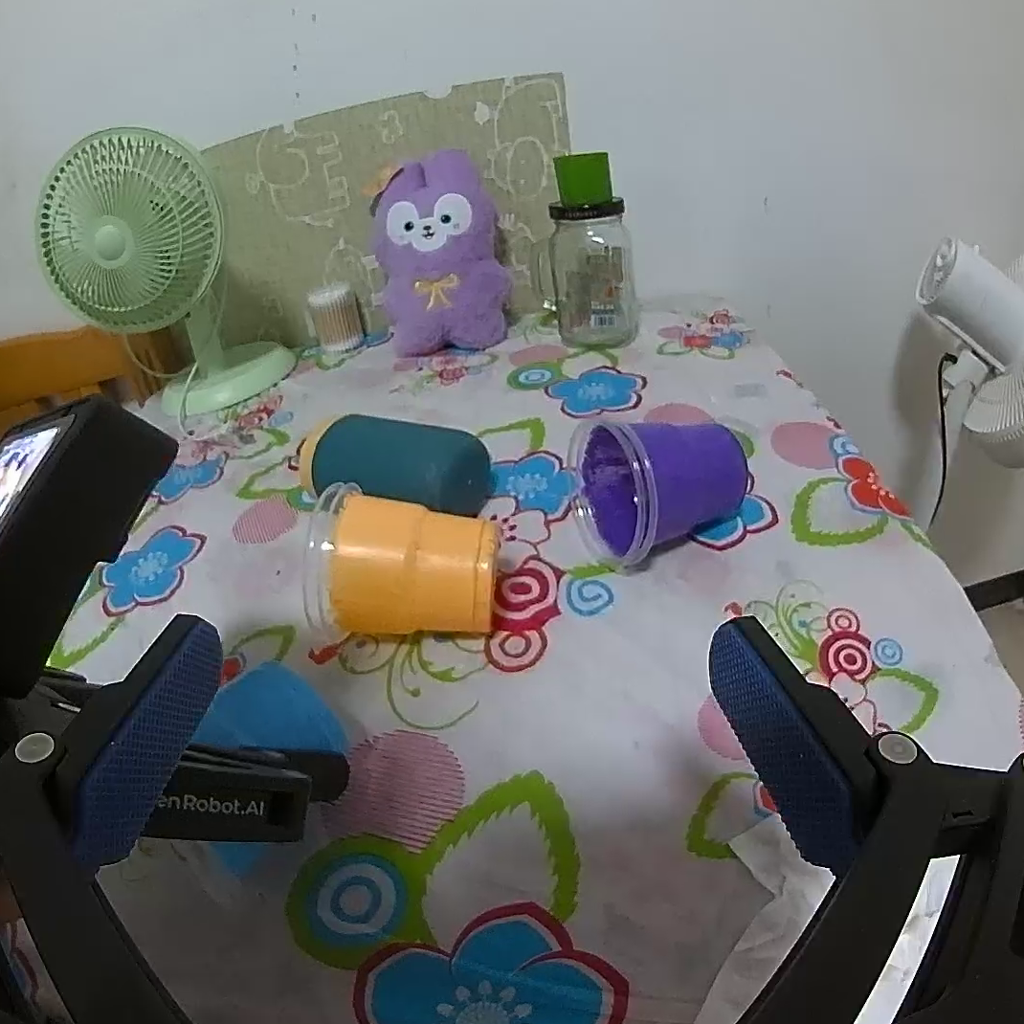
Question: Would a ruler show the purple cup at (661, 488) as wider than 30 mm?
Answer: yes

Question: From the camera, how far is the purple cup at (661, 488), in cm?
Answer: 25.7 cm

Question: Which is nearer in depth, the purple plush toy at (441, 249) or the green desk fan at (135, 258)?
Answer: the green desk fan

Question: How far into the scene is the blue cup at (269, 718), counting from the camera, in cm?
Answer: 18.5 cm

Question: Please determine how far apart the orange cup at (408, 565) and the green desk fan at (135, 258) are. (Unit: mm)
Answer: 440 mm

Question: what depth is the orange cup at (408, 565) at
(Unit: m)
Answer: 0.247 m

